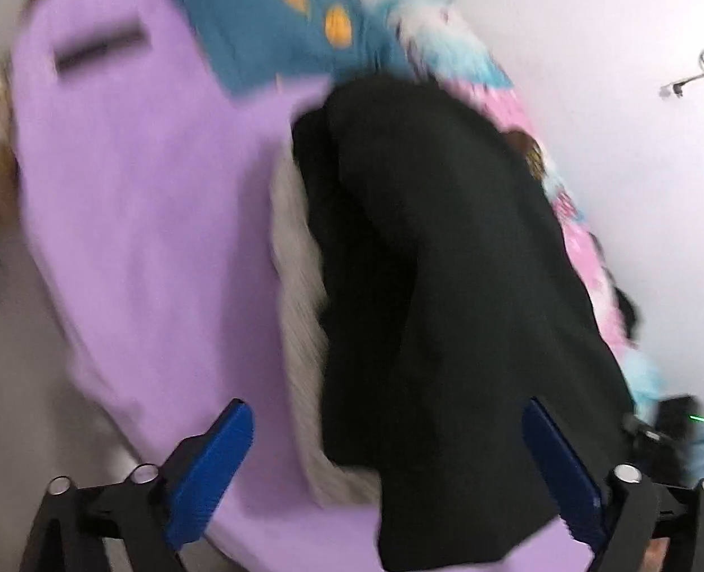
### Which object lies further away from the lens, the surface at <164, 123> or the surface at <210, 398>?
surface at <164, 123>

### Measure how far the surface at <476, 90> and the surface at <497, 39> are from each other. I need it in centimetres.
50.4

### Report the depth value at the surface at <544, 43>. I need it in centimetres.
103.8

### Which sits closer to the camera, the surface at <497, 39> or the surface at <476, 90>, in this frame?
surface at <476, 90>

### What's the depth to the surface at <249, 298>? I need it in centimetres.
42.7

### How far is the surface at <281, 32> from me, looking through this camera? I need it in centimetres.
56.4

